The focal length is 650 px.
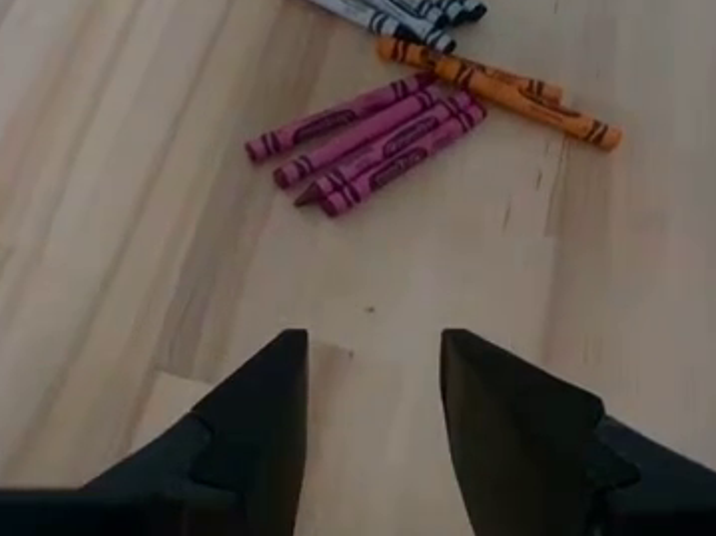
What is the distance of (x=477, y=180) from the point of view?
270 mm

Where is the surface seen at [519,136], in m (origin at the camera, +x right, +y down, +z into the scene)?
(0.069, -0.056, 0.279)

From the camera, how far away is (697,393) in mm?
247

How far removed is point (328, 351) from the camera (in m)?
0.24

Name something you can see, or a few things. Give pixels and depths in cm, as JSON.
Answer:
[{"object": "pink crayons", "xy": [363, 134], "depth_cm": 26.7}, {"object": "orange crayons", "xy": [499, 90], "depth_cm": 27.5}]

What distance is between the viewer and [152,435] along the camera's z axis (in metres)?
0.22

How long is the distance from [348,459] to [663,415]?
0.385 ft

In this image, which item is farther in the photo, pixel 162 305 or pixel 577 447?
pixel 162 305

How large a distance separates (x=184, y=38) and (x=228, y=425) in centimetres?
25.2

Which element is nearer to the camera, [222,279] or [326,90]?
[222,279]

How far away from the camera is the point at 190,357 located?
23.5cm

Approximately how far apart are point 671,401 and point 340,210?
143mm

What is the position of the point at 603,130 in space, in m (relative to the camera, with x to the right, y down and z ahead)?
(0.103, -0.058, 0.276)

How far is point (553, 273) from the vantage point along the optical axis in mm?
259

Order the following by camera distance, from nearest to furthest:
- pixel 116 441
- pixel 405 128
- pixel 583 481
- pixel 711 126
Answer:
pixel 583 481 → pixel 116 441 → pixel 405 128 → pixel 711 126

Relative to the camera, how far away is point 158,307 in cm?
24.0

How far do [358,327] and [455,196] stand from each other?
0.07m

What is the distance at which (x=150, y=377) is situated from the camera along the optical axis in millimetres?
231
